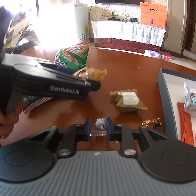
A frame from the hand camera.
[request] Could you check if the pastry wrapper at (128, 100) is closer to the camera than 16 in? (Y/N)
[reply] Y
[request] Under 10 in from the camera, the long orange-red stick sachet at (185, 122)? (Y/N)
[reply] Y
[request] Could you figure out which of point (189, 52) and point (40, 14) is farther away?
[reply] point (189, 52)
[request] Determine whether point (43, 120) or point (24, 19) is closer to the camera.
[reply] point (43, 120)
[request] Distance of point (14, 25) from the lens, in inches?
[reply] 26.7
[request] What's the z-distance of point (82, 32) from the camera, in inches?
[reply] 71.6
